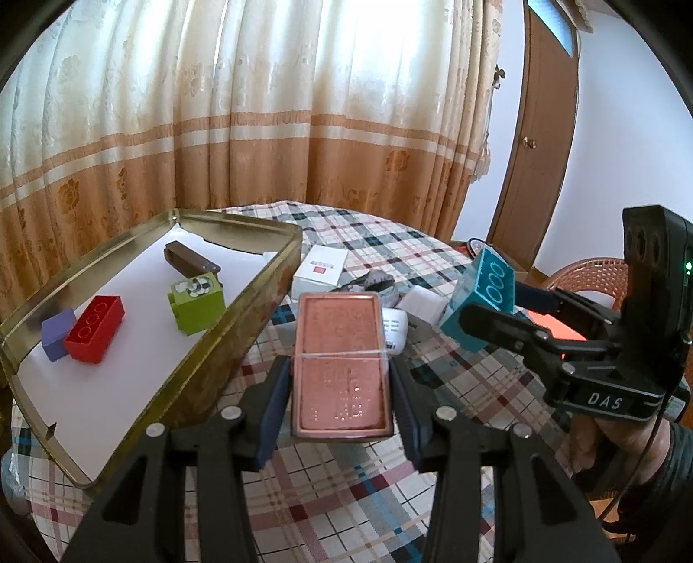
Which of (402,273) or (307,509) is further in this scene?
(402,273)

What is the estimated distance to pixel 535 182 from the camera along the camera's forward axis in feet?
3.533

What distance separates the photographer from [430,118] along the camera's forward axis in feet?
1.998

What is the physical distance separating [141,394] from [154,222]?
0.227 metres

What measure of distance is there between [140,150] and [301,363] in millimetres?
653

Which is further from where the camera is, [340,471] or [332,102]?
[332,102]

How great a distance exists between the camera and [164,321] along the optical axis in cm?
18.9

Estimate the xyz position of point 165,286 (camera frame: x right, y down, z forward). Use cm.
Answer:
(-17.2, -1.0, 22.4)

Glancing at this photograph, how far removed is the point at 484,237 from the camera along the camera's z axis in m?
1.265

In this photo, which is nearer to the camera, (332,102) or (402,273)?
(402,273)

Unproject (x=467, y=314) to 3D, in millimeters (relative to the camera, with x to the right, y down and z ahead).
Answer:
(75, 10, 143)

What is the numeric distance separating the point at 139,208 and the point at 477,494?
749 mm

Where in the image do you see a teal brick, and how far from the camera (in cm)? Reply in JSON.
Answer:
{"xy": [479, 299], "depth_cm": 14.4}

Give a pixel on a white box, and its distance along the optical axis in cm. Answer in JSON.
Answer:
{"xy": [318, 272], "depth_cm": 24.7}

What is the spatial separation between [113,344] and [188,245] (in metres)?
0.163

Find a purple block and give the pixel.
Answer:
(56, 334)

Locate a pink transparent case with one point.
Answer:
[341,364]

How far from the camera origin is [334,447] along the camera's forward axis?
141 mm

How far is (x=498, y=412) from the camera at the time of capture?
0.528 feet

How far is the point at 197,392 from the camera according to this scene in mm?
125

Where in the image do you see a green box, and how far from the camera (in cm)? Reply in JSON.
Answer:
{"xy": [197, 305], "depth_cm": 17.7}

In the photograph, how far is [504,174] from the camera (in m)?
1.064

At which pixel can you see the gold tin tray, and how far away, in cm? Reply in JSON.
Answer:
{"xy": [243, 342], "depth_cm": 17.7}
